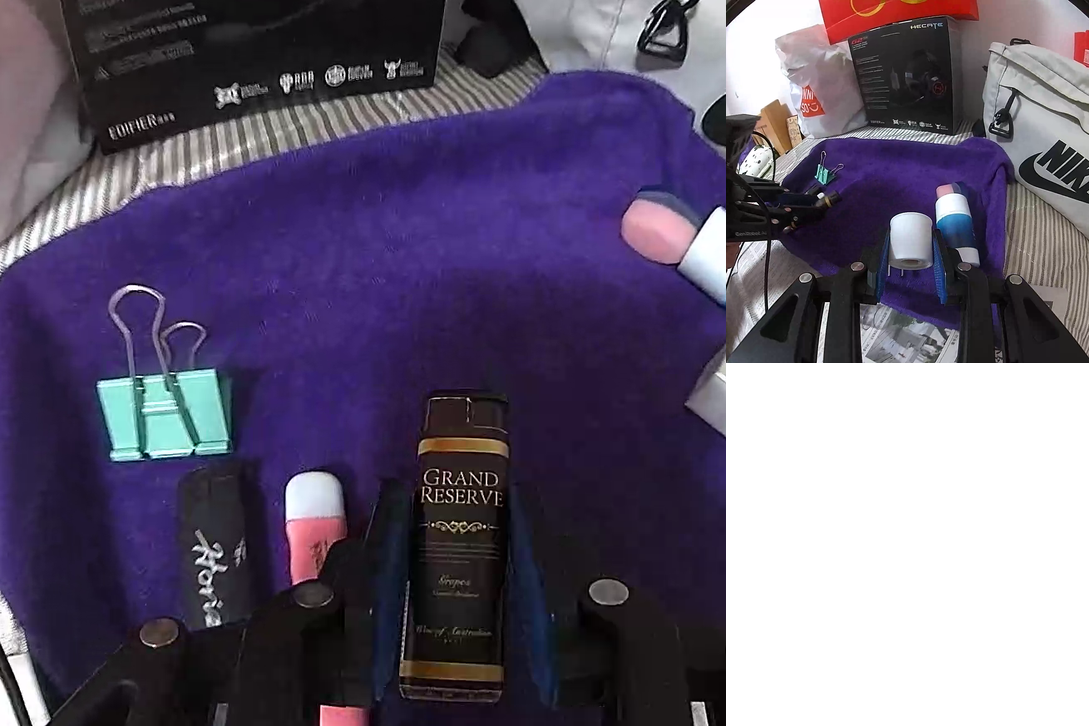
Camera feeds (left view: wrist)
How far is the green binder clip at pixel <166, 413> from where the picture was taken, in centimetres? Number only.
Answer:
14.8
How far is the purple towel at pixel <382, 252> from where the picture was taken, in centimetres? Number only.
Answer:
19.7
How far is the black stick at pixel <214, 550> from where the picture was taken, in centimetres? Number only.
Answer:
12.8
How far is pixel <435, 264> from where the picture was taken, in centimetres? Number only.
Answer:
19.4
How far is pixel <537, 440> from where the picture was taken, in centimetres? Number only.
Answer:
15.3
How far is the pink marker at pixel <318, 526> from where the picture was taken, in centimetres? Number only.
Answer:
13.1
